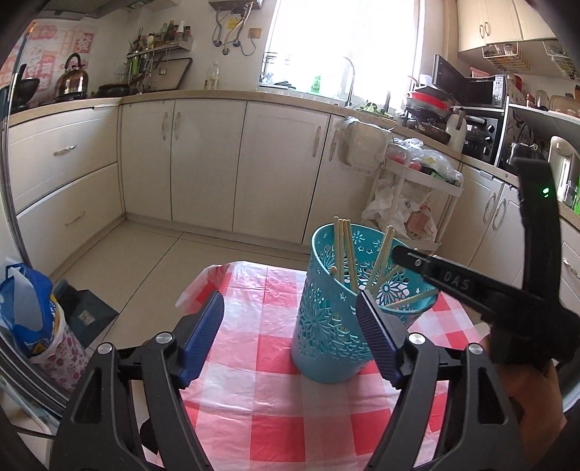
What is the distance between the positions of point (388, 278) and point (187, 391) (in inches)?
9.83

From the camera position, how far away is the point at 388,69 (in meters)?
1.159

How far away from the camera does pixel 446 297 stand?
0.389 meters

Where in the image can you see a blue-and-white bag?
[29, 308]

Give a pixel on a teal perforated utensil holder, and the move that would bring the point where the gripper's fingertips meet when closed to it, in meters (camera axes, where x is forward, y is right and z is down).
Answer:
[334,319], offset (0.035, 0.036, 0.031)

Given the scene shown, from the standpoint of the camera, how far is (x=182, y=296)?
1.333ft

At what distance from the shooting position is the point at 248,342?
10.14 inches

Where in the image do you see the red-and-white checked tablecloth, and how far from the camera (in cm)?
(268, 399), 19.5 cm

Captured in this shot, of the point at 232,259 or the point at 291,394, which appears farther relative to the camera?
the point at 232,259

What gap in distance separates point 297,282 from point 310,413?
222 mm

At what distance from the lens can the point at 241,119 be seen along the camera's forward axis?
87.5cm

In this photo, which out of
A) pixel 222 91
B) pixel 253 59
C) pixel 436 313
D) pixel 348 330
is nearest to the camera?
pixel 348 330

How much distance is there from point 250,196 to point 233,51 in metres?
1.064

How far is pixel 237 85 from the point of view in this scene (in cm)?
120.7

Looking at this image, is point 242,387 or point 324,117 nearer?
point 242,387

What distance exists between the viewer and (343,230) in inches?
9.25

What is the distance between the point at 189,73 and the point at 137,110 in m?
0.578

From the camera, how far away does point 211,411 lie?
0.166 metres

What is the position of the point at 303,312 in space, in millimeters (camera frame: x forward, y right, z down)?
(207, 15, 74)

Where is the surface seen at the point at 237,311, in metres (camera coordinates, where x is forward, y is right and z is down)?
(0.299, -0.073, 0.107)
